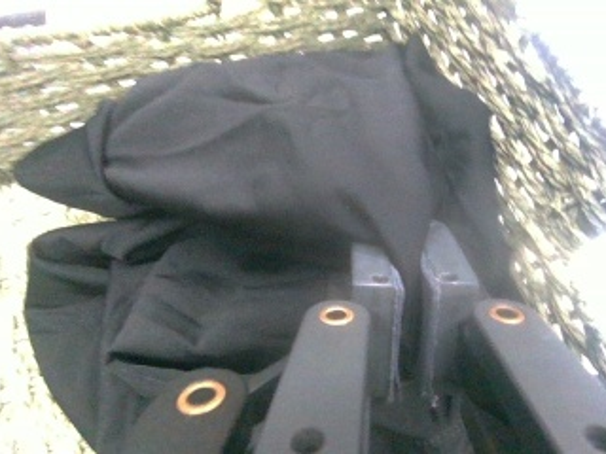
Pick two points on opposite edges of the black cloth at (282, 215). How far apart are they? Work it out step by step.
True size ≈ 19.3 cm
Endpoints: (27, 298), (490, 148)
Size in the image = √((490 − 27)² + (298 − 148)²) = 487 px
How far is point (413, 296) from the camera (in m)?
0.087
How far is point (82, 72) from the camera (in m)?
0.177
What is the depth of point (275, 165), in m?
0.105
